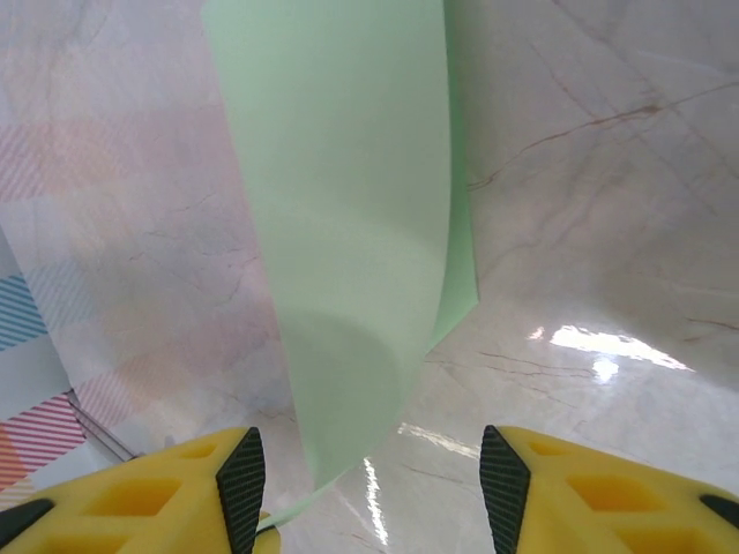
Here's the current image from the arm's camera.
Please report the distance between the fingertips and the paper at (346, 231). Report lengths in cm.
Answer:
7.8
